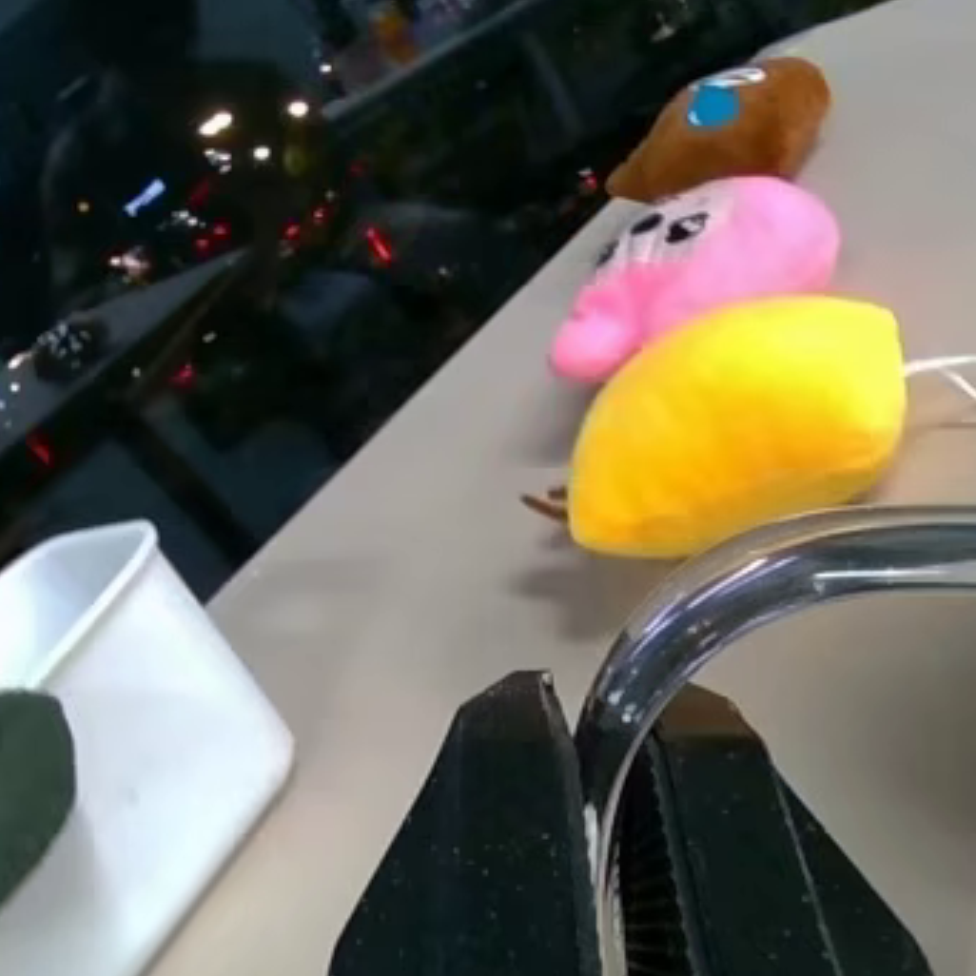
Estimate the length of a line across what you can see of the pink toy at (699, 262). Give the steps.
Physical size: about 9.2 cm
Endpoints: (569, 316), (828, 210)
Size in the image = sqrt((828 - 569)^2 + (316 - 210)^2) = 280 px
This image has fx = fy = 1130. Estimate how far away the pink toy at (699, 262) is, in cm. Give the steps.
Distance = focal length * physical size / size in the image = 1130 * 9.2 / 280 = 37.1 cm
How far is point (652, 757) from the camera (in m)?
0.08
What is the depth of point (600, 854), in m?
0.08
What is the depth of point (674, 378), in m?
0.29
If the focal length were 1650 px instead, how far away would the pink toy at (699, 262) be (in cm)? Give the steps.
Distance = focal length * physical size / size in the image = 1650 * 9.2 / 280 = 54.2 cm
